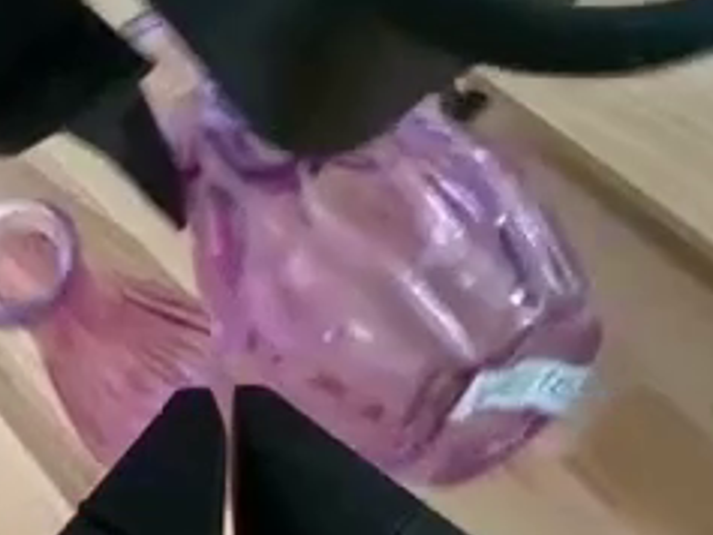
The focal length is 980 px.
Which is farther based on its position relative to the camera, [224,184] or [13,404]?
[13,404]

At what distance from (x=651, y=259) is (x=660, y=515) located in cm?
8.4

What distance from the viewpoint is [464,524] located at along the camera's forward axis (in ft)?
1.084

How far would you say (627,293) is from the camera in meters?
0.352

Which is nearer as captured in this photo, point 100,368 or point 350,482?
point 350,482

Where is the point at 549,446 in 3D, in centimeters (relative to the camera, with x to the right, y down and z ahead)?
(5.9, 5.7, 33.6)

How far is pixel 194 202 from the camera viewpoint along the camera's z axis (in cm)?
18.1

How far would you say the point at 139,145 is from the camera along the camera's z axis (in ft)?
0.581

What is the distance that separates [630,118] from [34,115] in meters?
0.226

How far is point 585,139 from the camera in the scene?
12.88 inches

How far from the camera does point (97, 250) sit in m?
0.389

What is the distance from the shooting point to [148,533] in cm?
6.8

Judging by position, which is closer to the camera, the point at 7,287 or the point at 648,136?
the point at 7,287

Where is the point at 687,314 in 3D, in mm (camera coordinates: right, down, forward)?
(103, 15, 347)

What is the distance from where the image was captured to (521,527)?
1.076 ft

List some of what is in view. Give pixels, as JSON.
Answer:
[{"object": "standing pink vase", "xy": [52, 332]}]

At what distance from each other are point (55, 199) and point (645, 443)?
240mm

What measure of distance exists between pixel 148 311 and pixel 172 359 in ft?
0.056
